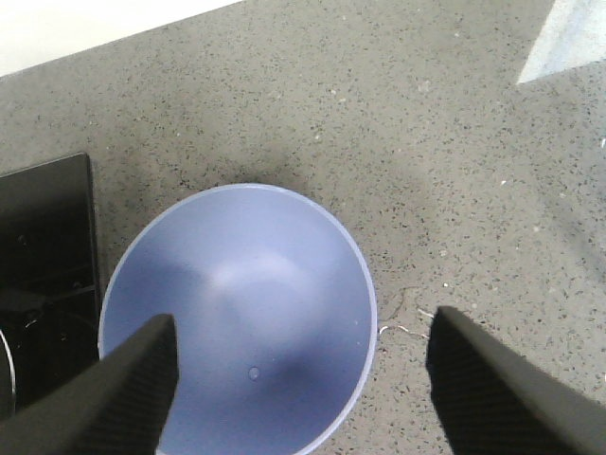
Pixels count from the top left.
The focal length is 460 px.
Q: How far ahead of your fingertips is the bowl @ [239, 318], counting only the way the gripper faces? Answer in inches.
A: 6.7 inches.
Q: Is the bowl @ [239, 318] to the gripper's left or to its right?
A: Left.
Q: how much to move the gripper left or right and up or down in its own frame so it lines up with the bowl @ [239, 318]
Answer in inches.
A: Left by 1.7 inches; down by 4.0 inches.
